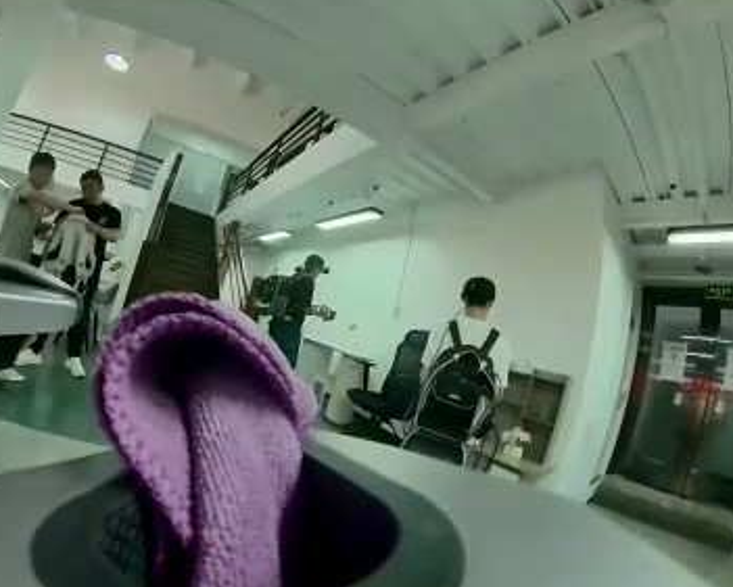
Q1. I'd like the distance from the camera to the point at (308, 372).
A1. The distance from the camera to the point at (308, 372) is 3.68 m.

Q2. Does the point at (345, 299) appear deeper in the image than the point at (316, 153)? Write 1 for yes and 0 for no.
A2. 1

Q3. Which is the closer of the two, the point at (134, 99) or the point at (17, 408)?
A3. In the depth comparison of the point at (134, 99) and the point at (17, 408), the closer one is the point at (17, 408).

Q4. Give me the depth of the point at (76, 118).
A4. The point at (76, 118) has a depth from the camera of 4.06 m.

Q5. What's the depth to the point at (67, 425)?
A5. The scene depth at the point at (67, 425) is 1.16 m.

